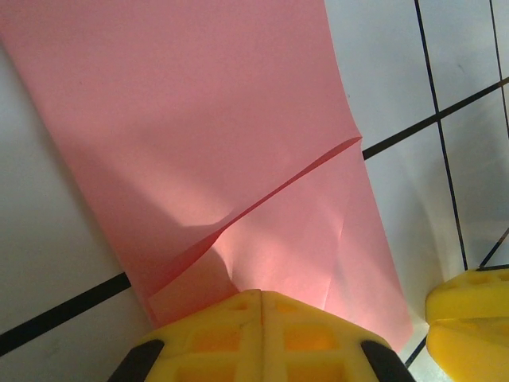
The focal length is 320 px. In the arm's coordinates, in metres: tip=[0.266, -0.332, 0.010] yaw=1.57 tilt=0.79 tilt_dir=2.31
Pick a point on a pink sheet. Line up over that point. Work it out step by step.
Pink sheet: pixel (196, 115)
Where the gripper would land: (254, 305)
Error right in the image ≈ -0.020 m
Error up in the image ≈ 0.054 m
Image right, in the arm's axes = (cos(yaw), sin(yaw)) = (cos(1.57), sin(1.57)) = (0.001, 1.000)
Image up, in the arm's axes = (-sin(yaw), cos(yaw)) = (-1.000, 0.001)
Move = error right * image right + error up * image up = -0.020 * (0.001, 1.000) + 0.054 * (-1.000, 0.001) = (-0.054, -0.020) m
Target = tip + move = (0.266, -0.332) + (-0.054, -0.020) = (0.212, -0.352) m
Length of the move = sqrt((-0.054)^2 + (-0.020)^2) = 0.058 m
Lined up to begin with (within 0.02 m)? 0.058 >= 0.02, so no
